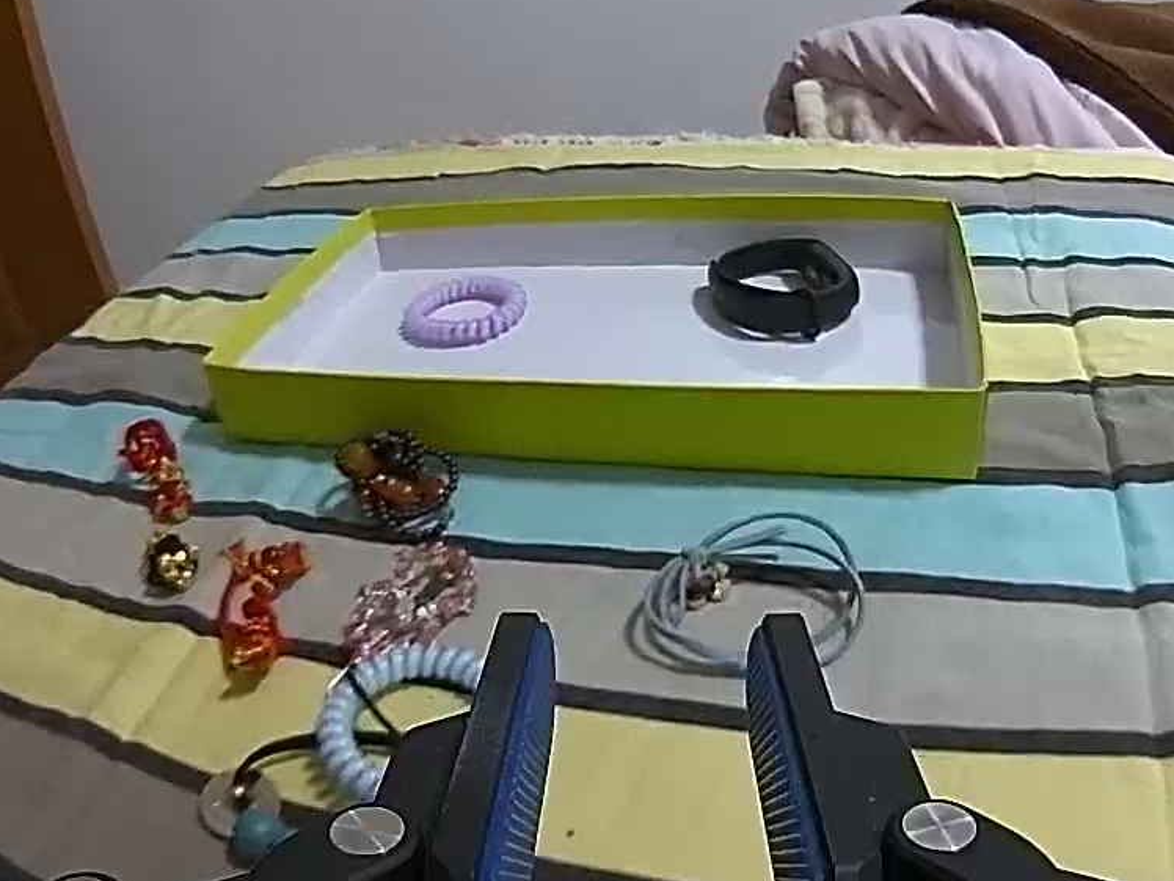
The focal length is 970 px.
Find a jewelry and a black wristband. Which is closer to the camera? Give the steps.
Jewelry: at (401, 486), depth ~ 30.5 cm
Black wristband: at (810, 302), depth ~ 36.2 cm
Compare the depths: 30.5 < 36.2
Answer: jewelry
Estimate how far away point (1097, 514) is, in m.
0.271
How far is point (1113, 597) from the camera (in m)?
0.243
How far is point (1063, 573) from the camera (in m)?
0.254
